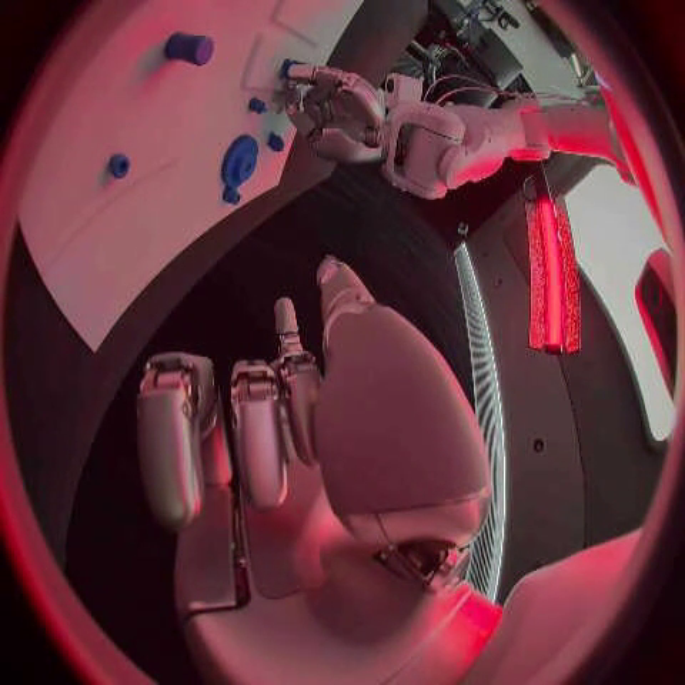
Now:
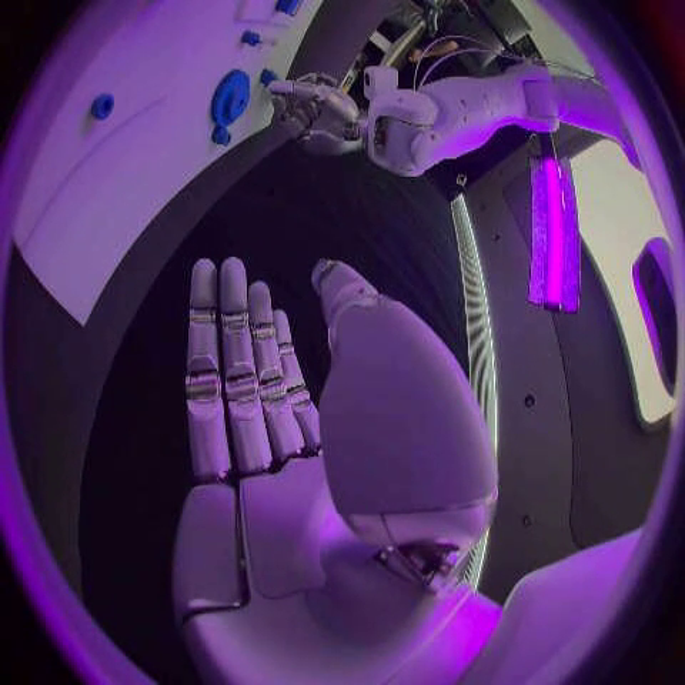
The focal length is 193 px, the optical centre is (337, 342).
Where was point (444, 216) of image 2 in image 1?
[448, 266]
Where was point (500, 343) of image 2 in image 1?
[506, 390]
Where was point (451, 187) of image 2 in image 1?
[454, 238]
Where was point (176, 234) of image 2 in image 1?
[187, 281]
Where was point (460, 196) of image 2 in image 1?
[462, 245]
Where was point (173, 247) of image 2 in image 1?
[184, 292]
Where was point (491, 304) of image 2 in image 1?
[496, 351]
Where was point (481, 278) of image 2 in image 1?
[486, 326]
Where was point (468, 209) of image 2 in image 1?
[471, 257]
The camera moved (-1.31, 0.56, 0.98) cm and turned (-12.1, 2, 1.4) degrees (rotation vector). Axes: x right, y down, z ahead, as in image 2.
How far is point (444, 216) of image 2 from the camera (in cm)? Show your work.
Match in image 1: (448, 266)
Lens distortion: too large to triangulate
Depth ≈ 183.9 cm
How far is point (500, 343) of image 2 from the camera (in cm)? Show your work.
Match in image 1: (506, 390)
Lens distortion: too large to triangulate
Depth ≈ 119.8 cm
